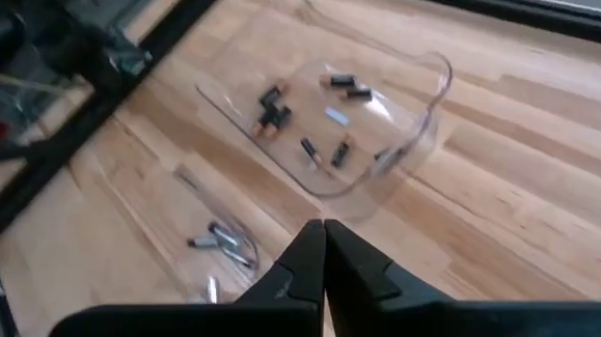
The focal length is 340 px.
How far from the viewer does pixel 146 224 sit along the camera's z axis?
471mm

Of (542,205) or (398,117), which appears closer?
(542,205)

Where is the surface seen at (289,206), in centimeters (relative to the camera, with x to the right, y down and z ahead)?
(-1.4, 4.7, 40.7)

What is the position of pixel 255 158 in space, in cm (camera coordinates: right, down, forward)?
(-6.0, -1.4, 45.6)

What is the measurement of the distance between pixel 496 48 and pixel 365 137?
0.609 ft

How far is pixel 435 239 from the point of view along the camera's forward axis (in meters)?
0.34

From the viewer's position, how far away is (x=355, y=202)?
0.38m

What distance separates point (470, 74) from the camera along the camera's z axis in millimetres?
401

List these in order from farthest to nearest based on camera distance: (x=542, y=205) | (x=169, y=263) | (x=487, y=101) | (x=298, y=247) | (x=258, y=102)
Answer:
(x=258, y=102) > (x=169, y=263) > (x=487, y=101) > (x=542, y=205) > (x=298, y=247)

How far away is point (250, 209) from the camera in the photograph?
0.42 m

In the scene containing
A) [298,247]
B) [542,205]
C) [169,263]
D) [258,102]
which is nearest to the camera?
[298,247]

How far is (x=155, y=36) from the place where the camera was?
0.65 metres

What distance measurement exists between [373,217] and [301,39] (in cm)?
30.6

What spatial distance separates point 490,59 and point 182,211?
0.43 meters

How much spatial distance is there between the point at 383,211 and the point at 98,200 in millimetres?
441

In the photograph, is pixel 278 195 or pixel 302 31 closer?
pixel 278 195

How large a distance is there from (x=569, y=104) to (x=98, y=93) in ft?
2.30

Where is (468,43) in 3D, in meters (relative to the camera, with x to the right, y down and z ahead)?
(0.206, -0.154, 0.420)

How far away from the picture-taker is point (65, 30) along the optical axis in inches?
19.71

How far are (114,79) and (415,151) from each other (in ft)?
1.72

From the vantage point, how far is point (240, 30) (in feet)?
1.93

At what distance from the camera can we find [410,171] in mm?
375

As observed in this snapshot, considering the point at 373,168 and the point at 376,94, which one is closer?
the point at 373,168
